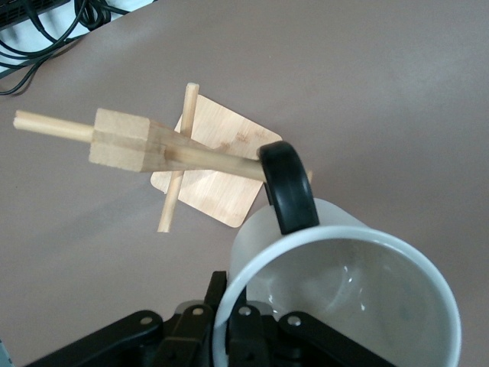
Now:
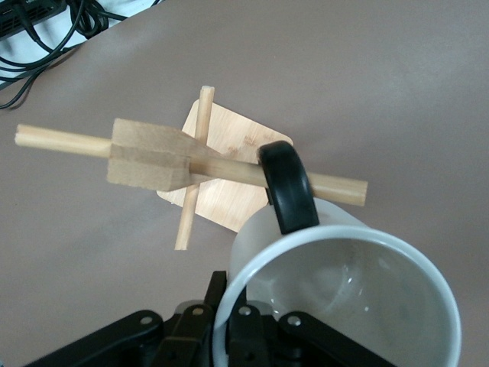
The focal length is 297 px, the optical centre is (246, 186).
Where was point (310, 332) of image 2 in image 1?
on the gripper
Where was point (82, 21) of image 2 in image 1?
[85, 14]
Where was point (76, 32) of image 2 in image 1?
[79, 24]
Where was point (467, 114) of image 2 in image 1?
[452, 121]
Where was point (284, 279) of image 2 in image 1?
moved
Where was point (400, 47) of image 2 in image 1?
[391, 53]
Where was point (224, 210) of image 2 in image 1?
[214, 202]
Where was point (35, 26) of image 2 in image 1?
[40, 16]
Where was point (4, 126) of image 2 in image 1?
[7, 111]
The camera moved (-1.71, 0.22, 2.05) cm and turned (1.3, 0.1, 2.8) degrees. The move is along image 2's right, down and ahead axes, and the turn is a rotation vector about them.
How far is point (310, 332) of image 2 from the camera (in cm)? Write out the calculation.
Same point in image 1: it moves with the camera, so can't triangulate
Depth ≈ 10.3 cm
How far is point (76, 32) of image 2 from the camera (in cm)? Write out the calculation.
Same point in image 1: (79, 24)
Lens distortion: small
With the camera's turn undone = (79, 24) rotated by (-1.3, -0.1, -2.8) degrees = (73, 41)
Shift in y = 41 − 32 = 9 px, too small to triangulate
Depth ≈ 44.8 cm
